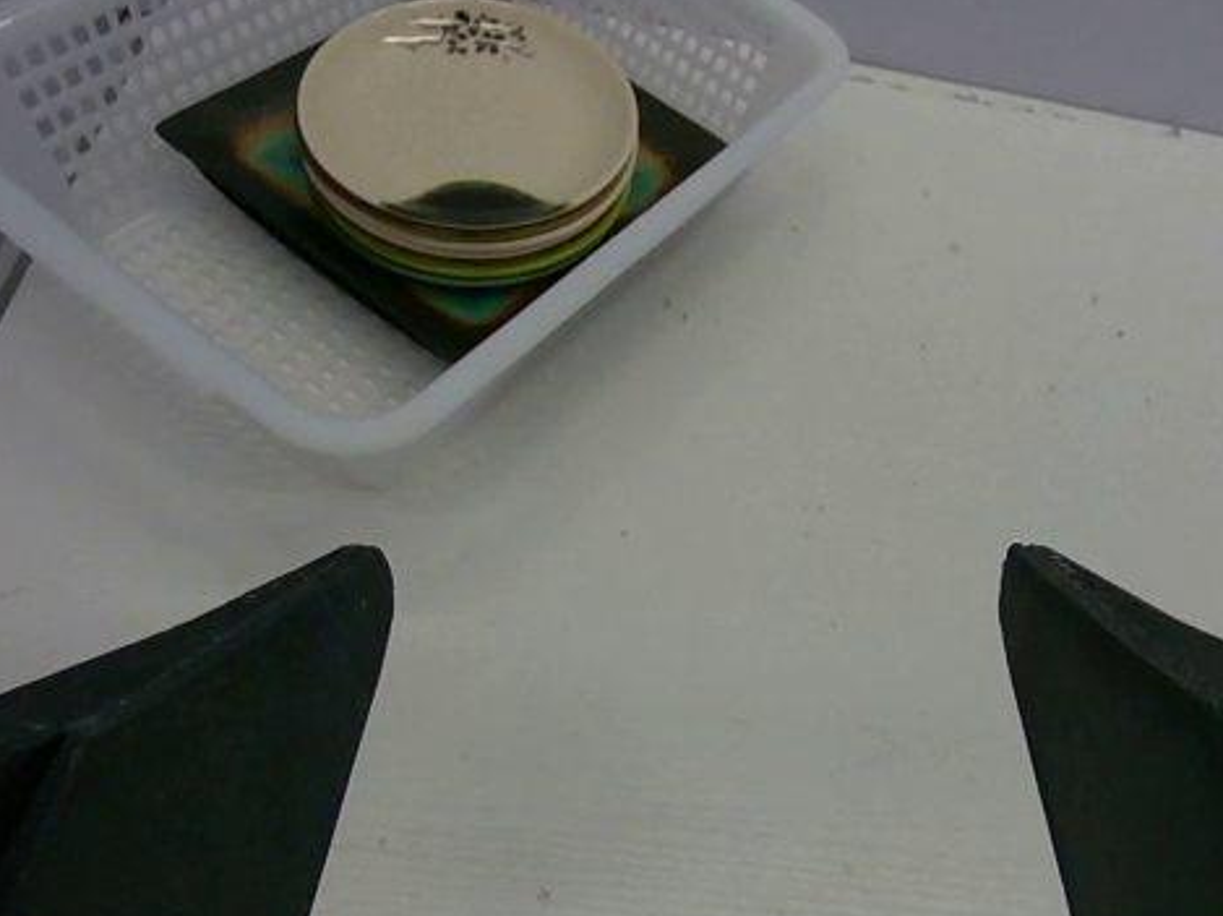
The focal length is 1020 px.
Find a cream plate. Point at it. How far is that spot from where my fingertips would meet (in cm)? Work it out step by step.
Where the fingertips would meet: pixel (691, 570), depth ≈ 14.9 cm
Cream plate: pixel (455, 110), depth ≈ 46.9 cm
Ahead = object depth - fingertip depth = 46.9 - 14.9 = 32.0 cm
Right of the fingertips ≈ -12.2 cm
Down from the fingertips ≈ -17.7 cm
Total distance = √(ahead² + right² + down²) = √(32.0² + (-12.2)² + (-17.7)²) = 38.6 cm
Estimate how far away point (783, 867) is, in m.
0.386
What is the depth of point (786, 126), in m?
0.470
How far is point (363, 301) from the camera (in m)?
0.450
